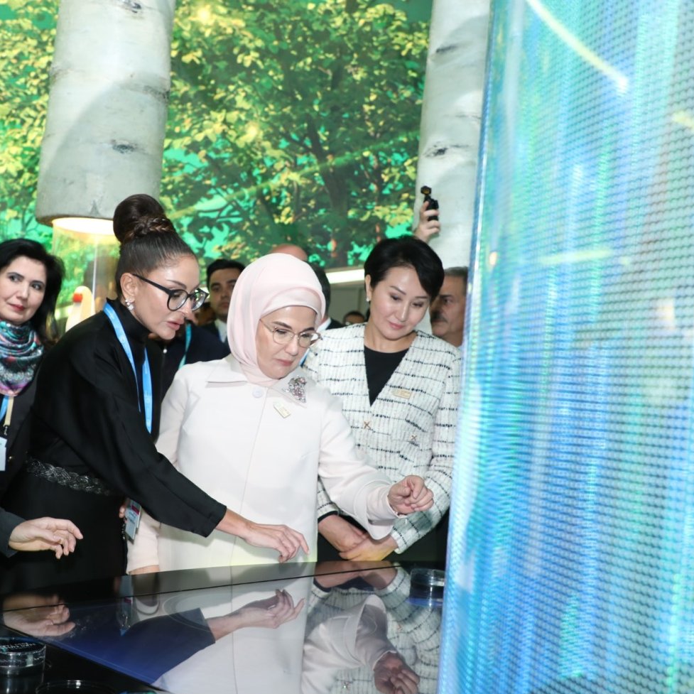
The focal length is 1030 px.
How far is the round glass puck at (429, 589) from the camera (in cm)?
226.4
